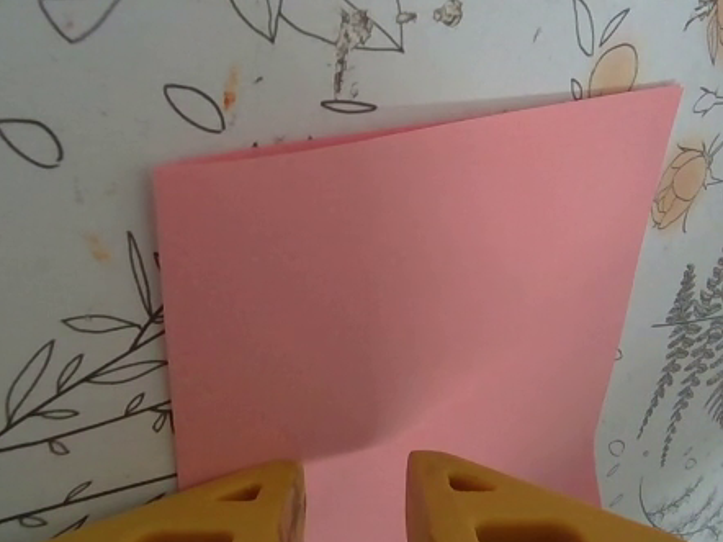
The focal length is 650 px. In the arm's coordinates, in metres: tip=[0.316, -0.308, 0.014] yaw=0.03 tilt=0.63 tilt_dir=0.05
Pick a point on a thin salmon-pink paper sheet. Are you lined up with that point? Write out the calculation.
Thin salmon-pink paper sheet: at (381, 295)
Spot straight below the gripper: (339, 472)
Error right in the picture ~ 0.007 m
Error up in the picture ~ 0.028 m
Picture right, in the arm's axes = (cos(yaw), sin(yaw)) = (cos(0.03), sin(0.03)) = (1.000, 0.030)
Picture up, in the arm's axes = (-sin(yaw), cos(yaw)) = (-0.030, 1.000)
Move = error right * picture right + error up * picture up = 0.007 * (1.000, 0.030) + 0.028 * (-0.030, 1.000) = (0.006, 0.028) m
Goal = tip + move = (0.316, -0.308) + (0.006, 0.028) = (0.322, -0.280) m
Length of the move = sqrt(0.006**2 + 0.028**2) = 0.029 m
Lined up (within 0.02 m)? 0.029 >= 0.02, so no
